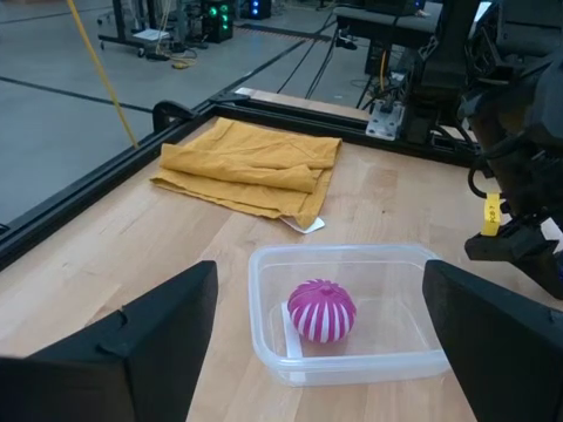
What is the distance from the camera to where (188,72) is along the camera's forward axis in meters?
3.830

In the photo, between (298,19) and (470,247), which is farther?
(298,19)

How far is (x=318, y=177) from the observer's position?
0.547m

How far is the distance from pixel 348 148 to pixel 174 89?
10.132 ft

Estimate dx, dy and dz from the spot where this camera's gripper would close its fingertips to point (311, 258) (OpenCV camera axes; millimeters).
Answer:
(15, 23, 236)

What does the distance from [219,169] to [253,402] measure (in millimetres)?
314

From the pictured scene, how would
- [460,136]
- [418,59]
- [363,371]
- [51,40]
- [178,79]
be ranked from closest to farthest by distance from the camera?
[363,371] → [418,59] → [460,136] → [178,79] → [51,40]

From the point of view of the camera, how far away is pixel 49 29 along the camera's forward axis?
15.604ft

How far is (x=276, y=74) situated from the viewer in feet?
12.885

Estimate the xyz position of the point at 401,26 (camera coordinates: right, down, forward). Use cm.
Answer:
(31.0, -47.5, 97.1)

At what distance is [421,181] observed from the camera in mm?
574

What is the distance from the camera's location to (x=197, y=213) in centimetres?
46.1

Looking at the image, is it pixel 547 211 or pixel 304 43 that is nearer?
pixel 547 211

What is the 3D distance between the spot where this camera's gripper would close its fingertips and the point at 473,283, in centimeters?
3.9

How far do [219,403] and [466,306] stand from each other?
0.240 meters

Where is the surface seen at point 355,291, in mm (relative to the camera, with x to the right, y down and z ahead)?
(73, 79, 371)

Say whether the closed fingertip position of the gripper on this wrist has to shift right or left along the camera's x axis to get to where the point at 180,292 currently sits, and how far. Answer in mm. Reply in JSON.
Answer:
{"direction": "left", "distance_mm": 34}

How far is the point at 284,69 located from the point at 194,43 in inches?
55.56

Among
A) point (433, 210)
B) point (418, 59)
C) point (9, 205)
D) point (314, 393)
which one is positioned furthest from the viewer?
point (9, 205)

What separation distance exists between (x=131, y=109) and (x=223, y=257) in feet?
9.466

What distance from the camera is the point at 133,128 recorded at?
8.781 ft

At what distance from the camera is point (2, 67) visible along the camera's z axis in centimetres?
349.9

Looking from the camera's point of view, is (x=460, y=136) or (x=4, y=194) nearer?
(x=460, y=136)

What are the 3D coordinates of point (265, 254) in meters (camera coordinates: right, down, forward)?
(-0.014, 0.038, 0.332)

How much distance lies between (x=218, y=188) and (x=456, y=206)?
12.88 inches

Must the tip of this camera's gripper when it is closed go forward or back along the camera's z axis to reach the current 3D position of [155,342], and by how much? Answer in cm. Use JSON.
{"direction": "back", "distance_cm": 4.1}

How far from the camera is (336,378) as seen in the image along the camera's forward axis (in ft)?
0.950
